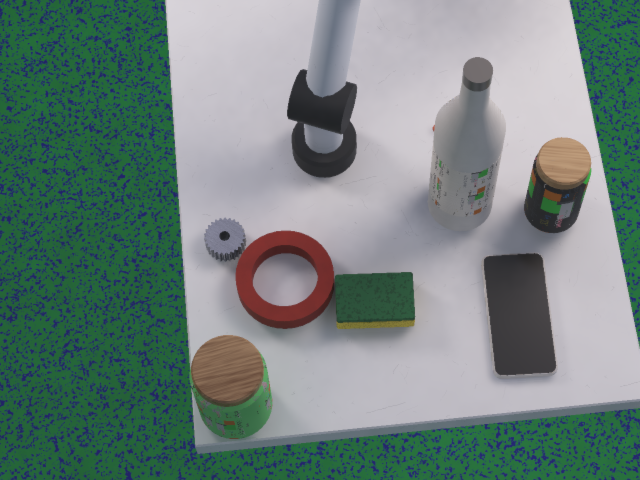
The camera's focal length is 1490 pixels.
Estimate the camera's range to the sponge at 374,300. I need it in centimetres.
168 cm.

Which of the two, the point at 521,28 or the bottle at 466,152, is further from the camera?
The point at 521,28.

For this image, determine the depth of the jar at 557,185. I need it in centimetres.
163 cm.

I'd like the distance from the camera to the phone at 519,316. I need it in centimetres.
169 cm.

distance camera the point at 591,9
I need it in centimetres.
294 cm.

